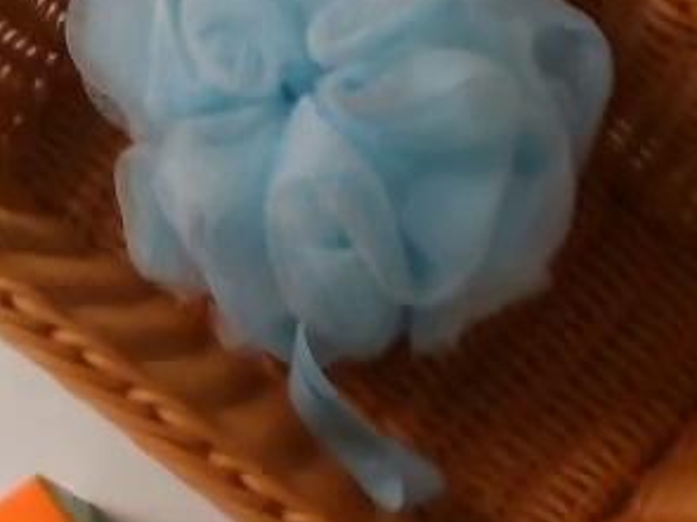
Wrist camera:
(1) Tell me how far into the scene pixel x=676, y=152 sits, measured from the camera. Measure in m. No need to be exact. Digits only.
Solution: 0.45
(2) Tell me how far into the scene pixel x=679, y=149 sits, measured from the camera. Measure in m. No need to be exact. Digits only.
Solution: 0.44
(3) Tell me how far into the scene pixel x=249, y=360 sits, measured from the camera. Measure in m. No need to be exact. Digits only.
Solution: 0.45
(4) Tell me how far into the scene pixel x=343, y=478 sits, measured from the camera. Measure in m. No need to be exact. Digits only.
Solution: 0.41
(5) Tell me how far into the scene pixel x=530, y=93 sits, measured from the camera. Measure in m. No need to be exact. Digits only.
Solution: 0.38
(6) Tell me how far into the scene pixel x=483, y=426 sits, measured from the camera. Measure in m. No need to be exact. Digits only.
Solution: 0.46
